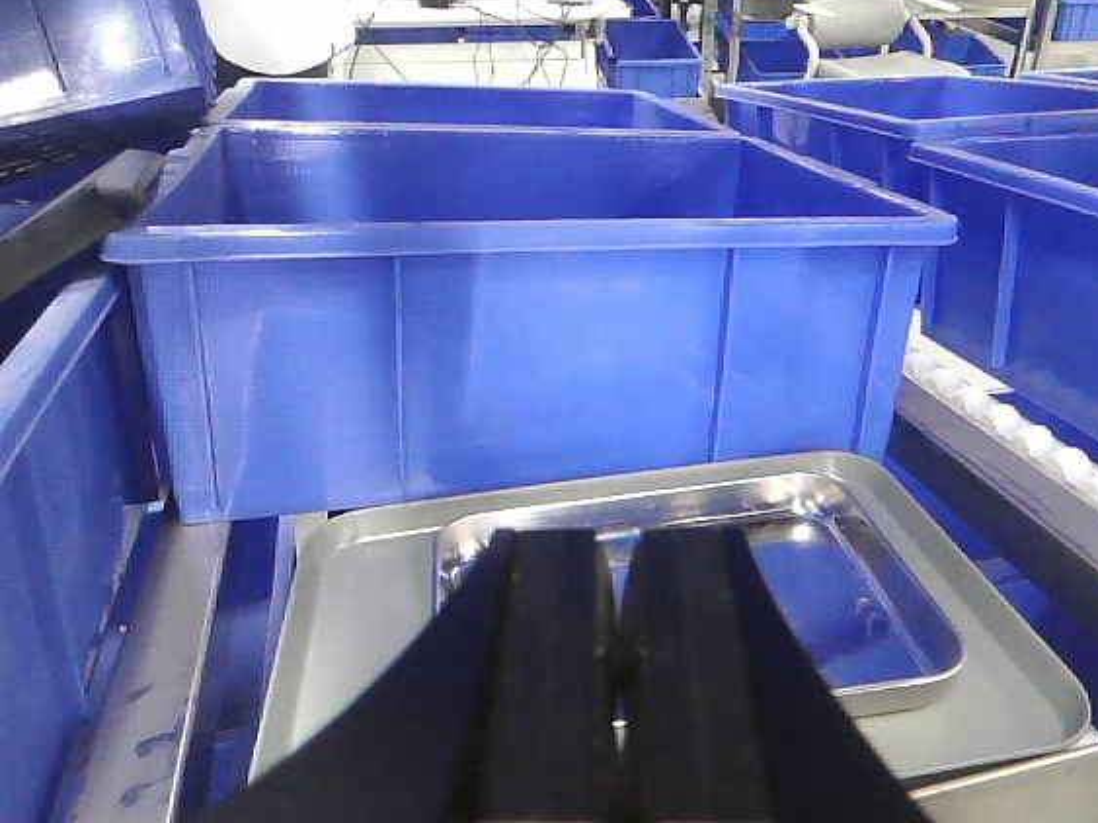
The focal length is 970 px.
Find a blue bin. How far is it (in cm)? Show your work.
Pixel: (529, 336)
Edge pixels: (137, 312), (955, 235)
Apparent size = √((955 - 137)² + (312 - 235)²) = 822 px
Actual size ≈ 45.9 cm
Distance from the camera = focal length · actual size / apparent size = 970 · 45.9 / 822 = 54.2 cm
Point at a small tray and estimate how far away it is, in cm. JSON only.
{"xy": [820, 591], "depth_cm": 51.5}
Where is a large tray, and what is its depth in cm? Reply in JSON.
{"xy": [1015, 687], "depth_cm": 43.3}
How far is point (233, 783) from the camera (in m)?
0.400
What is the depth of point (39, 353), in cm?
39.9
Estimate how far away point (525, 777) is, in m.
0.076
